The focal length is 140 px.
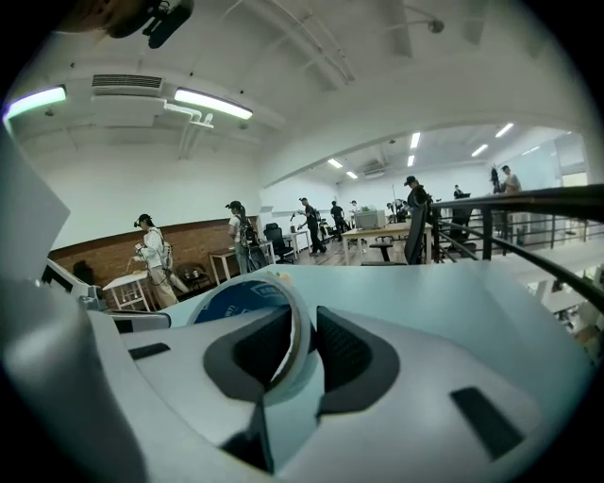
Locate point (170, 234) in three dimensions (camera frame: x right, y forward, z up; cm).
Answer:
(-250.8, 213.1, 8.6)

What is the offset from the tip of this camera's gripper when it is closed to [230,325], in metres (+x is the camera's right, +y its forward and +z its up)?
(-0.031, -0.043, 0.007)

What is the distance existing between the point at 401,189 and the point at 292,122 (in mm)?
4799

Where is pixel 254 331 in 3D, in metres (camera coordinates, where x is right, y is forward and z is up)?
(-0.025, 0.064, -0.047)

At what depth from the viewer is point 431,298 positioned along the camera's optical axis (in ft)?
0.952

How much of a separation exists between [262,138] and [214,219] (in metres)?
2.354

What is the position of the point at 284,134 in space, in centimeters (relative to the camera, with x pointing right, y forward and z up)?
(-42.5, 282.9, 238.7)

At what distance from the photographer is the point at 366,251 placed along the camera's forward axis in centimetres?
363.7

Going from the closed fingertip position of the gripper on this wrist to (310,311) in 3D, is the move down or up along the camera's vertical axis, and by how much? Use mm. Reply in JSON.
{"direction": "down", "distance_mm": 154}

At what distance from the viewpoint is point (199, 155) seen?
2463 millimetres

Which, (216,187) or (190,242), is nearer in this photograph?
(190,242)

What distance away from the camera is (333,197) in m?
5.741

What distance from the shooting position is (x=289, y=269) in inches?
31.90

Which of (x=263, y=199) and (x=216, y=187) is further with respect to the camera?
(x=263, y=199)

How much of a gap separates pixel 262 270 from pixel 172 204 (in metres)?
2.699

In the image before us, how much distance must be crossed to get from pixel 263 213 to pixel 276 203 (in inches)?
23.26

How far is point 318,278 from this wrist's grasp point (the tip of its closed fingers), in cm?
51.4

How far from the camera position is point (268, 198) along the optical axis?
3922mm

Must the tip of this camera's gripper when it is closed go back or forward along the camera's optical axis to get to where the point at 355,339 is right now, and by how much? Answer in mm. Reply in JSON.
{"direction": "back", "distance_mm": 46}

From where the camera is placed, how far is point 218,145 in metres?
2.653

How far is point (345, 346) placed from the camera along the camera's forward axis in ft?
0.207

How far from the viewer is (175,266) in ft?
7.117

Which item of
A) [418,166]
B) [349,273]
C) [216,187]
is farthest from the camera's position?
[418,166]

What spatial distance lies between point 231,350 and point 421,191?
1.280 m

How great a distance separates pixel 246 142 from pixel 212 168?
3.542 feet

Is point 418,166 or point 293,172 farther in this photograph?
point 418,166

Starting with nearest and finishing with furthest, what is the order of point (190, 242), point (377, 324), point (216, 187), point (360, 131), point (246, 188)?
1. point (377, 324)
2. point (360, 131)
3. point (190, 242)
4. point (216, 187)
5. point (246, 188)
